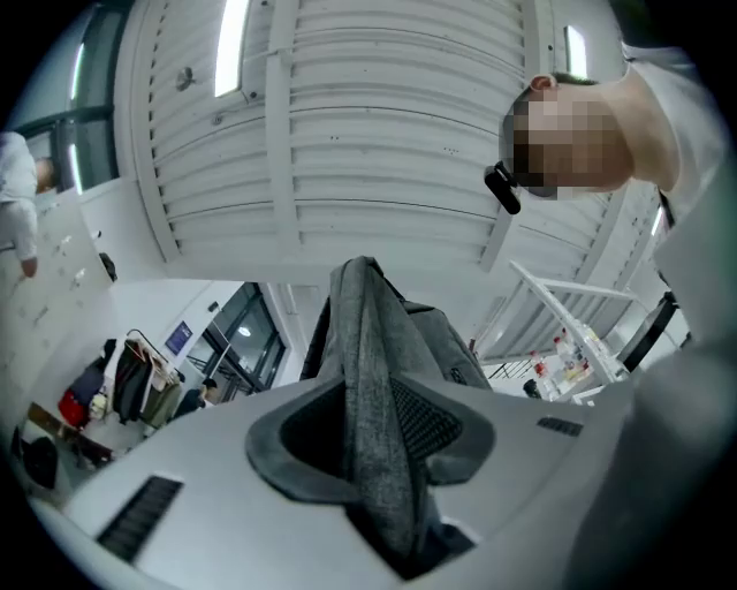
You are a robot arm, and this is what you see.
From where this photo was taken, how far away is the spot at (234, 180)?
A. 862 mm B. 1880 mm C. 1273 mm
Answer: C
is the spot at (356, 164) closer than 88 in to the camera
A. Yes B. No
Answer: A
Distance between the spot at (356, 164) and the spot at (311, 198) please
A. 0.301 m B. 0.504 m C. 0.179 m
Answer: B
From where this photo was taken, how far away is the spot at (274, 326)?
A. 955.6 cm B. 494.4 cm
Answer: B
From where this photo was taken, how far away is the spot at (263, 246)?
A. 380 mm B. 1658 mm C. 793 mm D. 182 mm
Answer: B
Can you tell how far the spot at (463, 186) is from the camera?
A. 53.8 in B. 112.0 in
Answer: A
